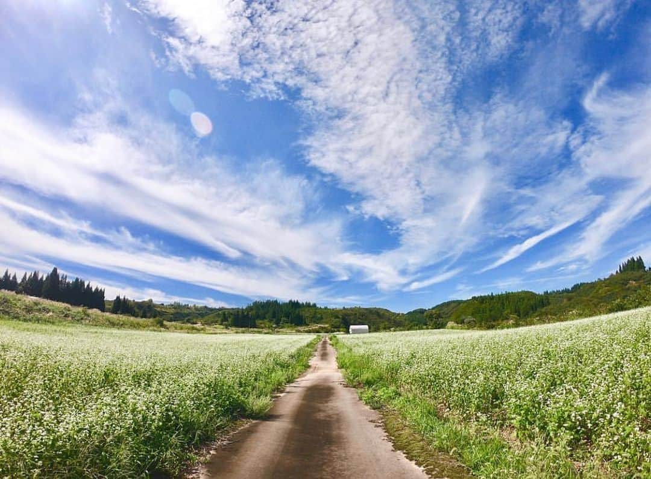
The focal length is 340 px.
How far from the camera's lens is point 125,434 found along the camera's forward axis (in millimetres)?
7137

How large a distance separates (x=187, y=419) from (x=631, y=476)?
982 cm

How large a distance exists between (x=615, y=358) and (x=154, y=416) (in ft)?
41.4

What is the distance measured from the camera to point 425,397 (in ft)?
44.2

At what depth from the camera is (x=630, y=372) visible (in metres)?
7.98

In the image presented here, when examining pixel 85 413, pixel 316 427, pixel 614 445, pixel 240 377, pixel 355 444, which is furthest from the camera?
pixel 240 377

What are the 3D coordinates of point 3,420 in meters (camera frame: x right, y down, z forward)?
(-5.92, 3.34, 6.31)

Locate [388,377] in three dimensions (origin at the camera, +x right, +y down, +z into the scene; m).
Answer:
(3.61, 7.89, 19.62)

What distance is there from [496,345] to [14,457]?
806 inches

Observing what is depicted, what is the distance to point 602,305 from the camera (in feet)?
185

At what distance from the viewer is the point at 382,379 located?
20.0 m

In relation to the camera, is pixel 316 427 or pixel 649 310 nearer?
pixel 316 427

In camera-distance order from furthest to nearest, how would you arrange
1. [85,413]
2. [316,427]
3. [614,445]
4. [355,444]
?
[316,427] > [355,444] > [85,413] > [614,445]

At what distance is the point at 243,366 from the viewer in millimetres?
20016

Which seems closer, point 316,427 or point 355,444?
point 355,444

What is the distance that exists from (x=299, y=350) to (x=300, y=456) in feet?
121

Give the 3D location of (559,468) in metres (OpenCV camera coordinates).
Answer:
(4.41, 4.33, 6.48)

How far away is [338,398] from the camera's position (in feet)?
56.4

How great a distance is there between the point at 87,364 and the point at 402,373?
14100 mm

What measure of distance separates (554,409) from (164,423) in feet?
29.7

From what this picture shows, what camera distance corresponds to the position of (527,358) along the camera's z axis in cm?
1323

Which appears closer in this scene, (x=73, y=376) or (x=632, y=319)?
(x=73, y=376)

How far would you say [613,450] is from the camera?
19.7 ft
